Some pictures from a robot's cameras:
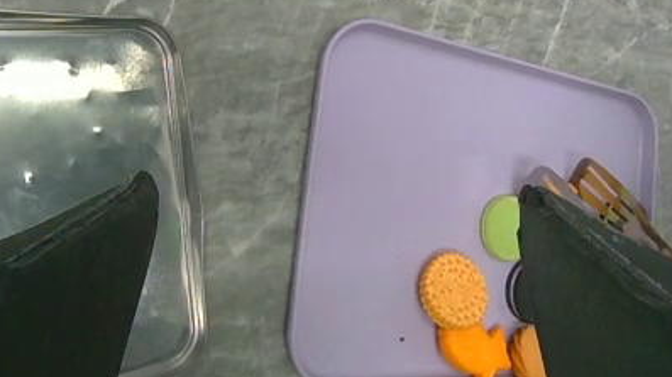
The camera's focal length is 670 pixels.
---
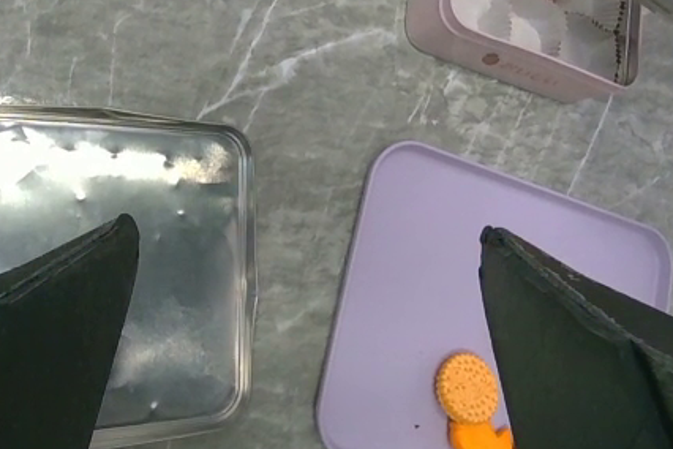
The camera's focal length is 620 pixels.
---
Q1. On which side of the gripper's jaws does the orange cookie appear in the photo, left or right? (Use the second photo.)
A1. right

